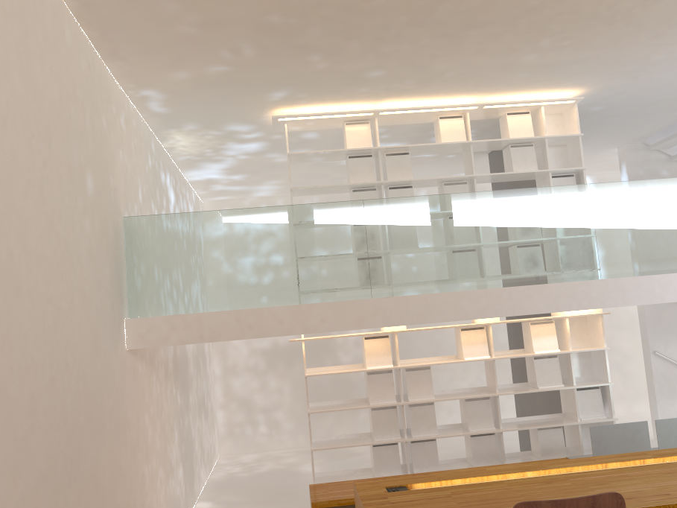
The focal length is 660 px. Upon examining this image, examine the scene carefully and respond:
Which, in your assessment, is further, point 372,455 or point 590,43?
point 372,455

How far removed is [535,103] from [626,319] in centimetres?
562

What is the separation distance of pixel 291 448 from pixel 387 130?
5.27 meters

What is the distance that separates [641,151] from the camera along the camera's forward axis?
8830 mm

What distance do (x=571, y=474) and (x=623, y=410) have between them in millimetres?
8573

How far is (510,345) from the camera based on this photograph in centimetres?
840

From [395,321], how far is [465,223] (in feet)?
3.14

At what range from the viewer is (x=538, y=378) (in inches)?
246

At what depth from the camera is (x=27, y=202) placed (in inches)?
122

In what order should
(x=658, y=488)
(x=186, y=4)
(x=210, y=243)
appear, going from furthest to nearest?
(x=210, y=243) → (x=186, y=4) → (x=658, y=488)

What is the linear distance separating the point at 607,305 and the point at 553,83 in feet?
7.23

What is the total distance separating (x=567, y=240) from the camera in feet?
17.1

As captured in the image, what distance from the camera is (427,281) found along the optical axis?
508 cm

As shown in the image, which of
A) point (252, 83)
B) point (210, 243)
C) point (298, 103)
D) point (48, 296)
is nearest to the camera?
point (48, 296)

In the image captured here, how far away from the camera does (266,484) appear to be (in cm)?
794

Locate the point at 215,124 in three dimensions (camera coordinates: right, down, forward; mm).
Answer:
(-1192, -1260, 6402)

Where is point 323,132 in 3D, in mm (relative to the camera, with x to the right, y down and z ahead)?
(-159, -1289, 7037)

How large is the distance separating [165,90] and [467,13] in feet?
8.10

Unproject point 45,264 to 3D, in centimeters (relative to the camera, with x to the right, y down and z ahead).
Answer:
(-145, 5, 326)

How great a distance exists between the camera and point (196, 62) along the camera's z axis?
490 cm

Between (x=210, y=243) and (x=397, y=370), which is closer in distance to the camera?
(x=210, y=243)

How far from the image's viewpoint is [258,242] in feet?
16.4
